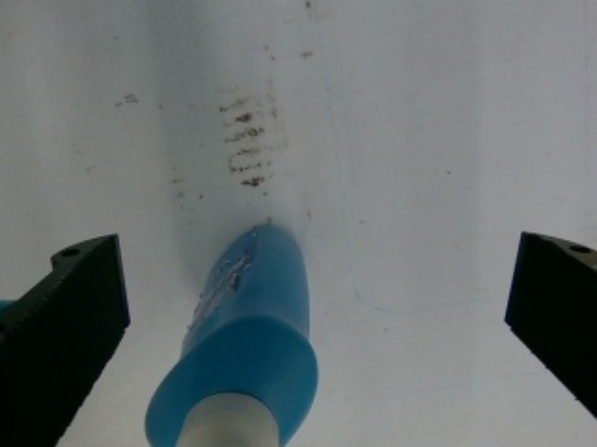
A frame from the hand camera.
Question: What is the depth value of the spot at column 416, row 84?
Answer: Estimated at 28.7 cm.

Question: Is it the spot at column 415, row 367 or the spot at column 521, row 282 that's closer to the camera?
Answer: The spot at column 521, row 282, it seems.

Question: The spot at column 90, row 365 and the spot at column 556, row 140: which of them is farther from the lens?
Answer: The spot at column 556, row 140, I'd say.

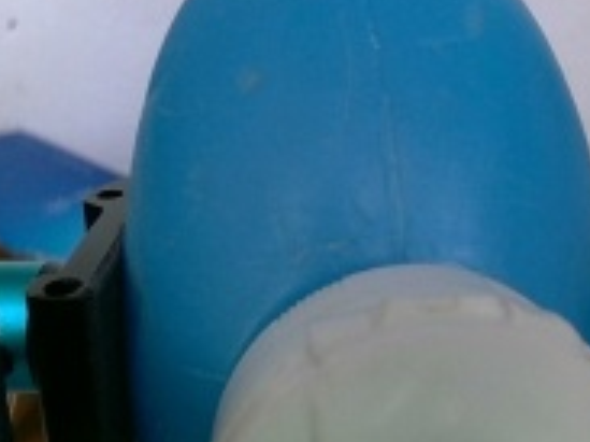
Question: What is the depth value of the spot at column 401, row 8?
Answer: Estimated at 8.7 cm.

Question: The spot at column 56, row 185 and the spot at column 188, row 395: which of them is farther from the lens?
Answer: The spot at column 56, row 185, I'd say.

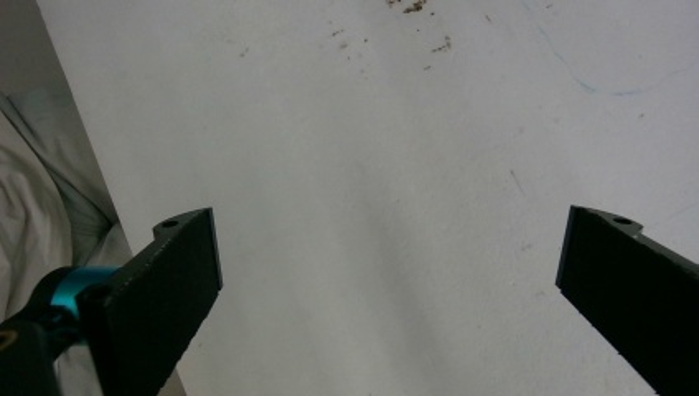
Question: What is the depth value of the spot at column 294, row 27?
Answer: Estimated at 24.3 cm.

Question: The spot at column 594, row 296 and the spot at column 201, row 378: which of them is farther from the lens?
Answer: The spot at column 201, row 378, I'd say.

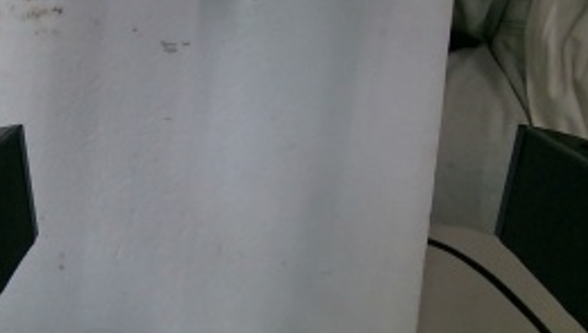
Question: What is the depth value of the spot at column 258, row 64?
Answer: Estimated at 28.1 cm.

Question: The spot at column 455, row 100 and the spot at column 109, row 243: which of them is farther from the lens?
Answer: The spot at column 455, row 100, I'd say.

